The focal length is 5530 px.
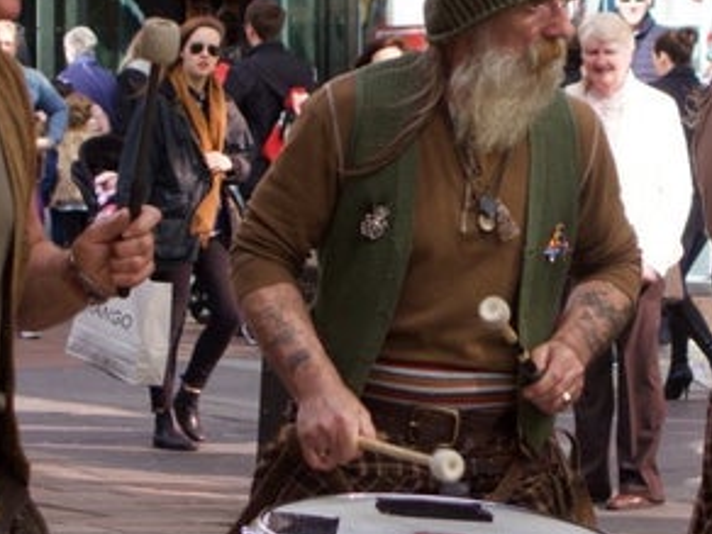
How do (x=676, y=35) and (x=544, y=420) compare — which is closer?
(x=544, y=420)

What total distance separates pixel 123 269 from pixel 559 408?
163 cm

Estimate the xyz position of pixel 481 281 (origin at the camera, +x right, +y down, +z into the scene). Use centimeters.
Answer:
(21, 2, 912)

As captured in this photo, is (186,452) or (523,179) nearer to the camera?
(523,179)

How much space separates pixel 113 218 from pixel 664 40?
21347 millimetres

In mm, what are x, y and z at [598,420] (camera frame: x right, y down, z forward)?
(899, 569, 20486)

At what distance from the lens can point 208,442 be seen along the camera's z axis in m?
23.5

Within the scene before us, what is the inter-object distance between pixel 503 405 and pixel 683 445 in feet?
48.3

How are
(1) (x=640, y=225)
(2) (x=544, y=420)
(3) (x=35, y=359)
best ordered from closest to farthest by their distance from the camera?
(2) (x=544, y=420)
(1) (x=640, y=225)
(3) (x=35, y=359)

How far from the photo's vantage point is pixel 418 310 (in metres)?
9.11

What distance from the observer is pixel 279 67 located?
106ft

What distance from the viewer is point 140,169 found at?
23.6 feet

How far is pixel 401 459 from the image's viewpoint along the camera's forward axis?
349 inches

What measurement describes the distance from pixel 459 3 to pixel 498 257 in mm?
425

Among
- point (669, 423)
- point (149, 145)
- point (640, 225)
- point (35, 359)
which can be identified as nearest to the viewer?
point (149, 145)

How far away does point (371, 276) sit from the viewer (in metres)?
9.12

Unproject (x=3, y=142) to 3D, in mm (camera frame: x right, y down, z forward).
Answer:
(-484, -171, 7603)

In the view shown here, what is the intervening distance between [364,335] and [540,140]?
0.48 metres

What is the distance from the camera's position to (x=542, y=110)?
9251mm

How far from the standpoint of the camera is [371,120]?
926cm

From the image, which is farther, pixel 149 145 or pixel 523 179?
pixel 523 179

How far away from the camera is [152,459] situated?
22264 millimetres

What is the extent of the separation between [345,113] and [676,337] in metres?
17.4
